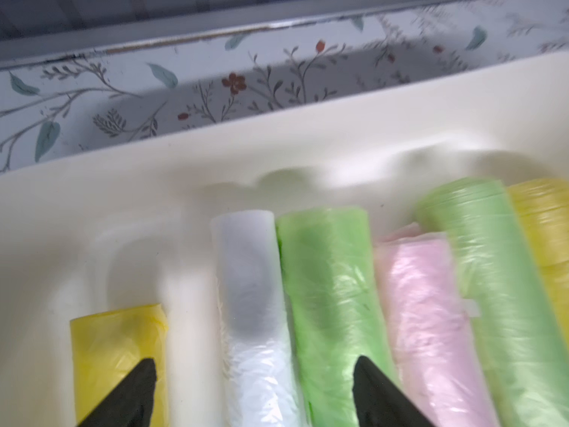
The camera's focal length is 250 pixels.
The planar move that aligns the end effector with the storage box seen at (7, 243) is 13cm left and 2cm up.
Counting only the direction the gripper points, the storage box seen at (7, 243) is ahead of the jaw tips by 5cm.
The fingertips would come level with the white roll seen at (251, 299) after a forward move of 4cm.
